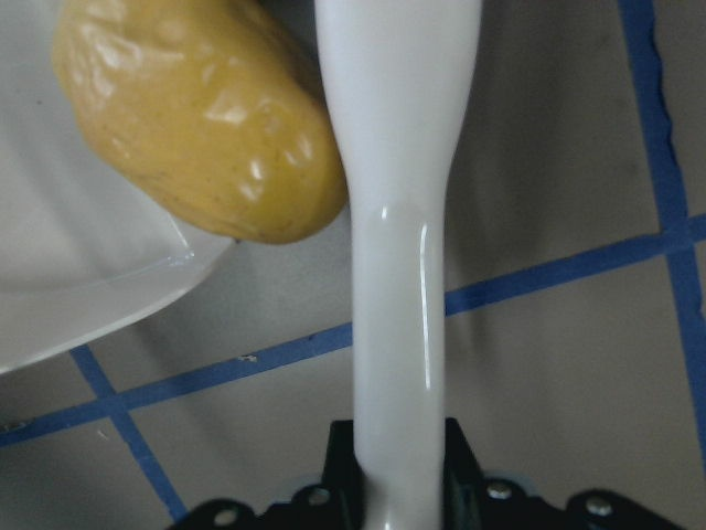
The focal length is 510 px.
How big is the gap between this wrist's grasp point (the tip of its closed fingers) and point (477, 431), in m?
0.07

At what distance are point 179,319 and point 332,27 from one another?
5.33 inches

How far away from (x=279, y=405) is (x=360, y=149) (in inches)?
5.32

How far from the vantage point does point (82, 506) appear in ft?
0.83

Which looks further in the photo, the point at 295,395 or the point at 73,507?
the point at 73,507

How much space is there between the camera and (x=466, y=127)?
6.83 inches

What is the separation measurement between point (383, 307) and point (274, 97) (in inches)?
2.33

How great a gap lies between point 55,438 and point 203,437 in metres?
0.07

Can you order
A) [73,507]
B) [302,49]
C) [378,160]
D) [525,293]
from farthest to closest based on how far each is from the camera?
[73,507] → [525,293] → [302,49] → [378,160]

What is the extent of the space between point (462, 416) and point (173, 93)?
0.540 feet

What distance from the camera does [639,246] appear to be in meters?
0.18

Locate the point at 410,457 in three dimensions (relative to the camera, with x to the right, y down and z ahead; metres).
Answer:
(0.014, 0.047, 0.126)

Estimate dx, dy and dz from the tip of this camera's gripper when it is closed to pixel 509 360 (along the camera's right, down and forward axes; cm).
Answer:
(4.9, -2.1, 4.3)

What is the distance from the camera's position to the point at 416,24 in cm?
11.7

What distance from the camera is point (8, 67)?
175 millimetres

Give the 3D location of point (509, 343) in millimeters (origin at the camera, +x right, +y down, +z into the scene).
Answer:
(61, 30, 201)

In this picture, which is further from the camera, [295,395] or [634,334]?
[295,395]

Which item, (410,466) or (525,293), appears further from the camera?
(525,293)

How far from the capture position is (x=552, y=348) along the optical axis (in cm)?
20.0

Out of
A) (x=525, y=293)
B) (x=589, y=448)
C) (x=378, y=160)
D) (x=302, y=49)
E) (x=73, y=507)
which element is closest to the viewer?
(x=378, y=160)

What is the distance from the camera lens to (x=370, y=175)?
12.4cm

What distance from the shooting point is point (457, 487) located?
0.404 ft

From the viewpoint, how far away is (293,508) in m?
0.11

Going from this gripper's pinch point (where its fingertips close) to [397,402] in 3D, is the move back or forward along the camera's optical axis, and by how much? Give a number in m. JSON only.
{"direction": "back", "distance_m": 0.035}

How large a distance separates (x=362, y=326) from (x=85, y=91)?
9.8 cm

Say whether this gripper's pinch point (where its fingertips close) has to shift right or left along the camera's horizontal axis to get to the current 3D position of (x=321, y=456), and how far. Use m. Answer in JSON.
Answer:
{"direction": "left", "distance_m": 0.027}

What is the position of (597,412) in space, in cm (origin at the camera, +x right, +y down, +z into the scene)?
(9.9, 5.9, 20.9)
